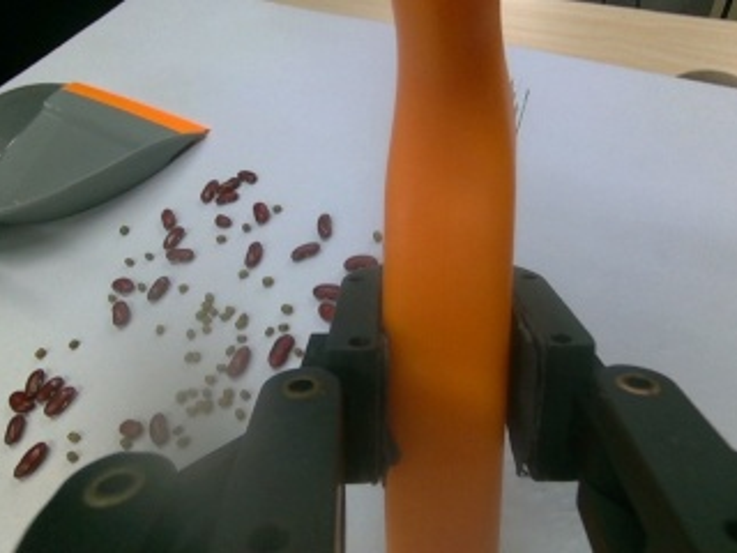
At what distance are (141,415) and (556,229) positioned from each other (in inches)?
8.63

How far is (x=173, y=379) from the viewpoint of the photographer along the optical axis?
0.247m

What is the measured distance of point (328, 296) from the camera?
0.828ft

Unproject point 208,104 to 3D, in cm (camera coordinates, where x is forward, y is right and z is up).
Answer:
(38.4, -12.0, 13.0)

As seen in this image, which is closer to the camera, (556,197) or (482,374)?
(482,374)

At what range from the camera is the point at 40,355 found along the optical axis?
0.899ft

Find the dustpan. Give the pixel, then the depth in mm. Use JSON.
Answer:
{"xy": [33, 150], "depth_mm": 395}

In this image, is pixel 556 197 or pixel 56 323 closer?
pixel 556 197

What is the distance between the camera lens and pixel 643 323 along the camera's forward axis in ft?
0.685

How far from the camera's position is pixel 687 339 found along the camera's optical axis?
200 millimetres

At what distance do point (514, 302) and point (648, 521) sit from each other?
0.044 m

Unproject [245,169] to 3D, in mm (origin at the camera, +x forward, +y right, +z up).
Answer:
(329, -79, 70)

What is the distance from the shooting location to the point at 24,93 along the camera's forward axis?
421 mm

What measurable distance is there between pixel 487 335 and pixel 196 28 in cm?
47.9

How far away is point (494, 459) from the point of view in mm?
85

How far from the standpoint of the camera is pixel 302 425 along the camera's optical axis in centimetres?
6.3

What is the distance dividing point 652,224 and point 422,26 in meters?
0.205

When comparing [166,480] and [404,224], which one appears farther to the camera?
[404,224]
